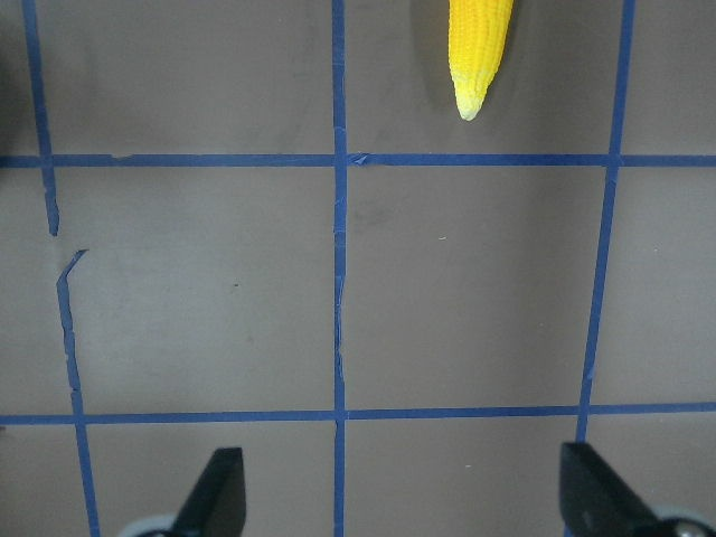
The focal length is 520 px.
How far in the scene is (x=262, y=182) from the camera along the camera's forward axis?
18.69 inches

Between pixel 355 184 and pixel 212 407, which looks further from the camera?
pixel 212 407

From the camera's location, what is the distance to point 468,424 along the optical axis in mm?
539

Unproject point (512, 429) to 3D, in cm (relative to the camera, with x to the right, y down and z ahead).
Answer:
(15.9, 16.7, 54.3)

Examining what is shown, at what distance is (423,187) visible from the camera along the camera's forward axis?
0.482 metres

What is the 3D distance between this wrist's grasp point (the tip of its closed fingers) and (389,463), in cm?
41.3

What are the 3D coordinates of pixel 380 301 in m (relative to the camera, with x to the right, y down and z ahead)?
(0.020, 0.032, 0.506)

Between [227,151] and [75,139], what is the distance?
133 mm

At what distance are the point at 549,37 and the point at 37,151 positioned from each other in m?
0.464

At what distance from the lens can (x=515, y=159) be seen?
0.480 metres

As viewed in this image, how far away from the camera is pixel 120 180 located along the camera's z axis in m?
0.469

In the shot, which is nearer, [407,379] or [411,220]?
[411,220]

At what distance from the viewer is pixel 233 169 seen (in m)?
0.471

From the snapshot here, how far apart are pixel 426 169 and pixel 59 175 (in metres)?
0.331

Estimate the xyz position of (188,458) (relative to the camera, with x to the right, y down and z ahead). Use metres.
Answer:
(-0.177, 0.195, 0.534)

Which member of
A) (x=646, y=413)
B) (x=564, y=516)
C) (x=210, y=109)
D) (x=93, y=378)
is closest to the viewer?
(x=564, y=516)

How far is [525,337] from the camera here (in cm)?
52.0

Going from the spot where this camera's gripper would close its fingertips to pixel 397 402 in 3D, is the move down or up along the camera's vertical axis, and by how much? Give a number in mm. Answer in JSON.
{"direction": "down", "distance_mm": 79}

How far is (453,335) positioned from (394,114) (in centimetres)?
21.9

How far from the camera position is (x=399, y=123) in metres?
0.468

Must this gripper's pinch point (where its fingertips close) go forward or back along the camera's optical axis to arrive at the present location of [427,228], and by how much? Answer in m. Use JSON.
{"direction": "forward", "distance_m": 0.331}

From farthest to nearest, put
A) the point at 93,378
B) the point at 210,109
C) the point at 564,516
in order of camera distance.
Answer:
the point at 93,378 → the point at 210,109 → the point at 564,516

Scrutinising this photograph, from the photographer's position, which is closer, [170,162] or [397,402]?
[170,162]

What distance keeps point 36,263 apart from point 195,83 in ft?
0.735

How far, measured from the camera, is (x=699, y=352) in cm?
53.2

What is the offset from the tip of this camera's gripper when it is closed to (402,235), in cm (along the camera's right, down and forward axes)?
(2.8, -8.9, 33.2)

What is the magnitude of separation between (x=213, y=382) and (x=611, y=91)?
18.31 inches
